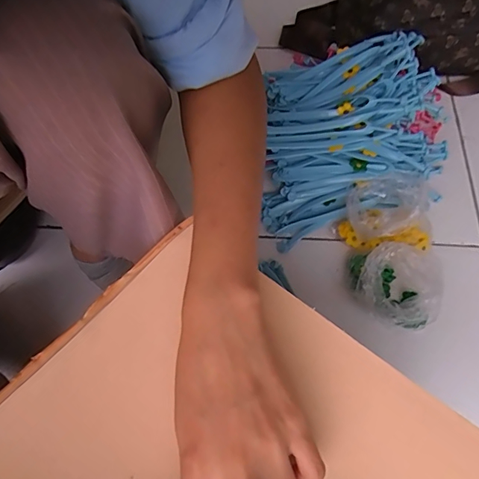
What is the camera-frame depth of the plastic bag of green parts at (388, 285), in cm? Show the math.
Edges: (349, 285), (442, 285)
True size across the line of sight ~ 11.5 cm
Size in the image = 442 - 349 = 93 px
Focal length ~ 430 px
Distance = focal length * true size / size in the image = 430 * 11.5 / 93 = 53.2 cm
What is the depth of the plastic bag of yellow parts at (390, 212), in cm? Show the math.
Edges: (336, 226), (430, 226)
True size across the line of sight ~ 12.6 cm
Size in the image = 430 - 336 = 94 px
Distance = focal length * true size / size in the image = 430 * 12.6 / 94 = 57.6 cm
